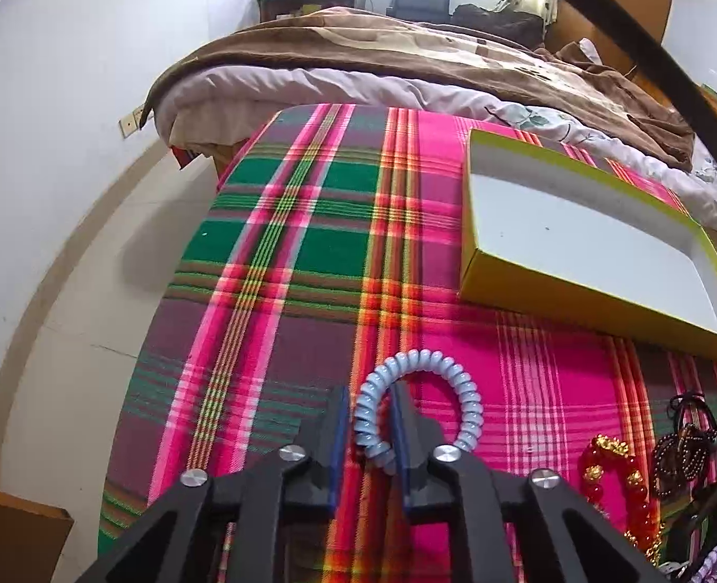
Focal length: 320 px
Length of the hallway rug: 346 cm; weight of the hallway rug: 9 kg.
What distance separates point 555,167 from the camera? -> Approx. 21.9 cm
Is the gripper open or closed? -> The gripper is partly open, with a gap between its two jaws.
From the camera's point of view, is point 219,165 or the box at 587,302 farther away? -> Point 219,165
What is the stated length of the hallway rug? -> 346 cm
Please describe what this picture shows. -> A two-jawed gripper reaches towards a pale coiled ring on a colourful plaid cloth, with an open yellow-edged box, a red and gold beaded bracelet and some dark stringed items nearby, and a bed with a brown blanket behind.
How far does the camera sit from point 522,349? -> Approx. 14.3 cm
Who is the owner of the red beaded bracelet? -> The photo does not indicate who owns the bracelet.
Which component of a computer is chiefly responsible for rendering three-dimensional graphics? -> The graphics processing unit (GPU)
